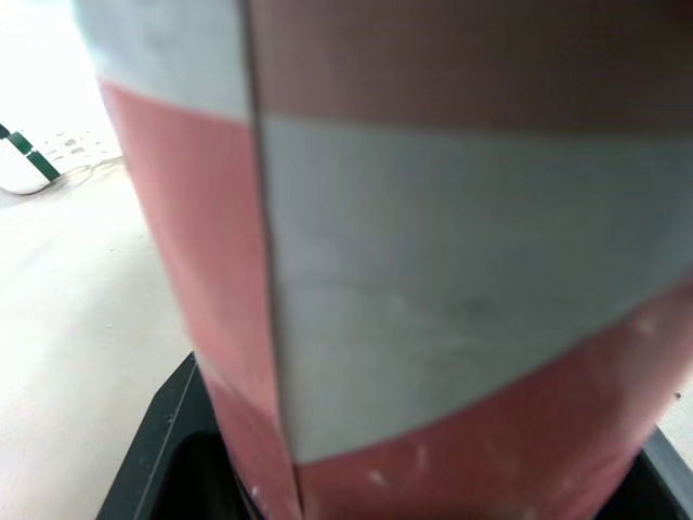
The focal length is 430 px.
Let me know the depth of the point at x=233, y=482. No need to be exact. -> It's roughly 0.07 m from the lens.
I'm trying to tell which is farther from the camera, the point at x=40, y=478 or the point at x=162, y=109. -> The more distant is the point at x=40, y=478.
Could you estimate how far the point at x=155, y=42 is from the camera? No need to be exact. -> Depth: 0.06 m.
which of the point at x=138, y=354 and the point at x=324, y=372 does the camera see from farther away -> The point at x=138, y=354 is farther.
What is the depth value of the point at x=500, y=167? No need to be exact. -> I'd estimate 0.05 m.
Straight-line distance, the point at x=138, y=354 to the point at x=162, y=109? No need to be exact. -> Roughly 0.07 m.
